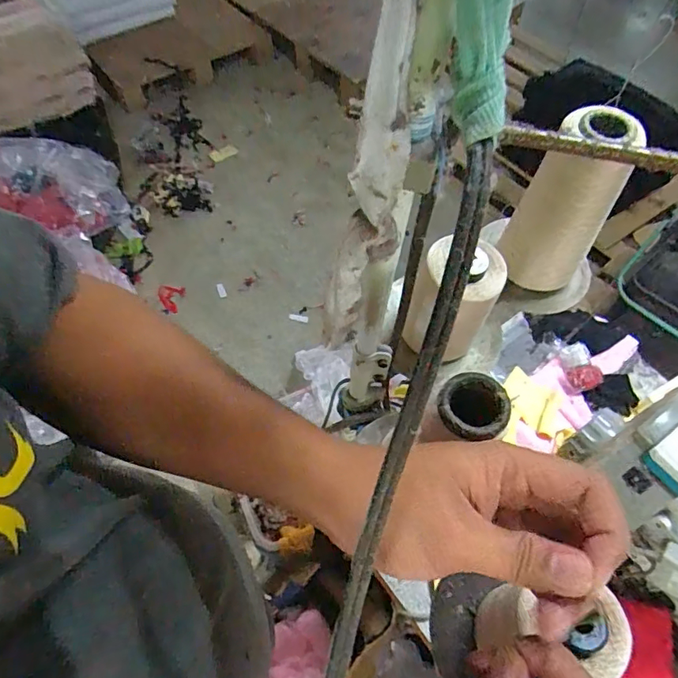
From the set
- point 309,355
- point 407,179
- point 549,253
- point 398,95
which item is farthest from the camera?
point 309,355

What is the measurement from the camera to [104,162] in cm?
159.6

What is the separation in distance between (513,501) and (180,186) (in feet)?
6.15

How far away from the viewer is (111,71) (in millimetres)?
1858

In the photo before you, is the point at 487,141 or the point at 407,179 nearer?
the point at 487,141

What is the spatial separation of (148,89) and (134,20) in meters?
0.58

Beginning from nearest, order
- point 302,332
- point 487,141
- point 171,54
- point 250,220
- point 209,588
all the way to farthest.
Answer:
point 487,141, point 209,588, point 302,332, point 250,220, point 171,54

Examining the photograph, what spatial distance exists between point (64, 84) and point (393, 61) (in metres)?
1.98

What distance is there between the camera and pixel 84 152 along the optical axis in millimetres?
1576

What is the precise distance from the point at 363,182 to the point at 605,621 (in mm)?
277

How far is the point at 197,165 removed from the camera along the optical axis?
6.397 ft

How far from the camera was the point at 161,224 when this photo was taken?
1819 millimetres

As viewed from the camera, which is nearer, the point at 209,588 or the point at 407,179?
the point at 407,179

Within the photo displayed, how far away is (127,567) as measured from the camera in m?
0.26

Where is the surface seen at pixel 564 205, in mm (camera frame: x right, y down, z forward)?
(189, -112, 414)

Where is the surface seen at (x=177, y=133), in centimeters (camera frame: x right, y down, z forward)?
(-65.9, -83.7, 202.1)

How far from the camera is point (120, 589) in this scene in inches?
9.66

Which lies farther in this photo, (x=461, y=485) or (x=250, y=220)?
(x=250, y=220)

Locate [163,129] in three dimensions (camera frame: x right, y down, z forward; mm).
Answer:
(-700, -839, 1981)

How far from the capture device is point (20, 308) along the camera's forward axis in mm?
271

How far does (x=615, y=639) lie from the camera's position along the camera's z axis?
0.919 ft

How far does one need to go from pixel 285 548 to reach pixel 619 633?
89.5 centimetres

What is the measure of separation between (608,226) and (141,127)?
1.82 m
